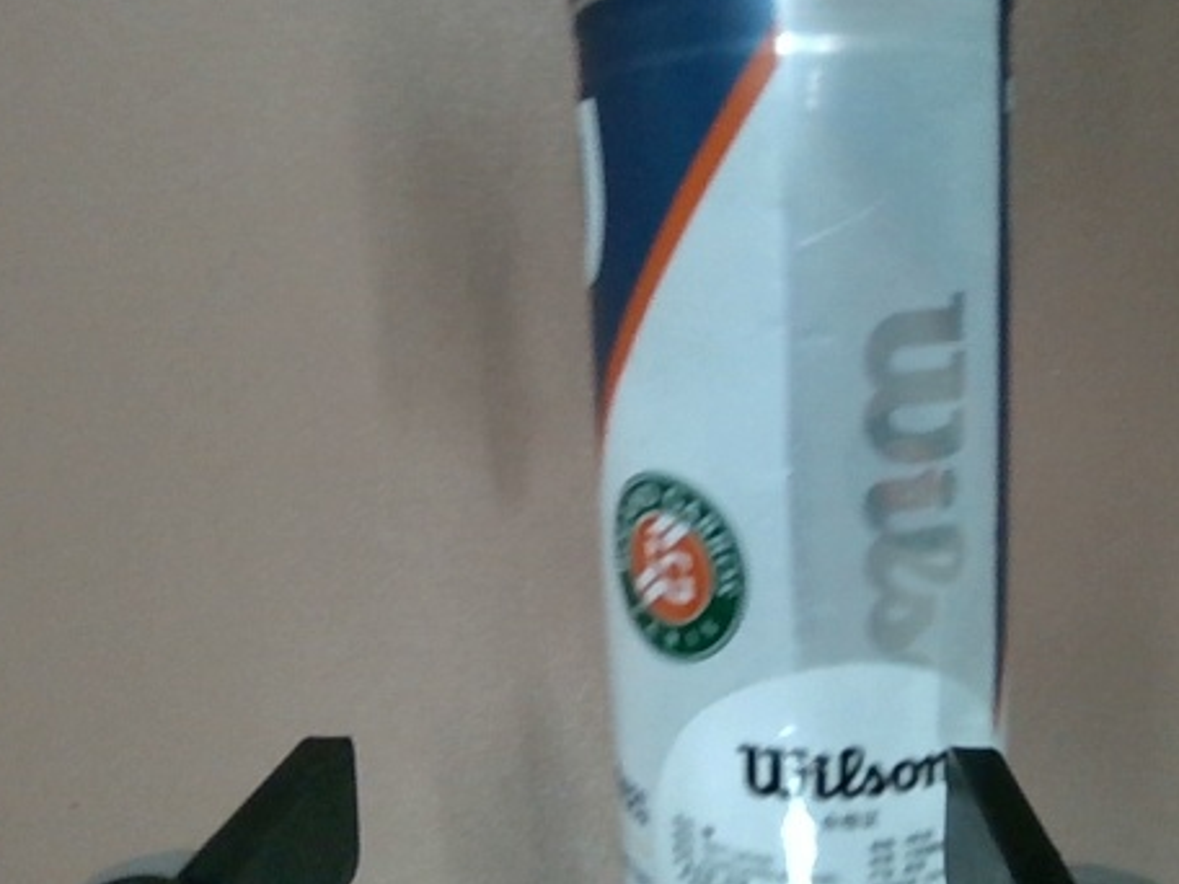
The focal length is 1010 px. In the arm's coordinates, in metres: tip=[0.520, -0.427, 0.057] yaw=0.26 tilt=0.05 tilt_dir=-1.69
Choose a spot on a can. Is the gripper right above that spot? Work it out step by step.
Can: pixel (787, 572)
Going straight down, the gripper lands at: (654, 793)
Error right in the picture ≈ 0.022 m
Error up in the picture ≈ 0.041 m
Picture right, in the arm's axes = (cos(yaw), sin(yaw)) = (cos(0.26), sin(0.26)) = (0.966, 0.257)
Picture up, in the arm's axes = (-sin(yaw), cos(yaw)) = (-0.257, 0.966)
Move = error right × picture right + error up × picture up = 0.022 × (0.966, 0.257) + 0.041 × (-0.257, 0.966) = (0.011, 0.045) m
Target = tip + move = (0.520, -0.427) + (0.011, 0.045) = (0.531, -0.382) m
Distance to move = √(0.011² + 0.045²) = 0.046 m
Lined up (within 0.02 m)? 0.046 ≥ 0.02, so no
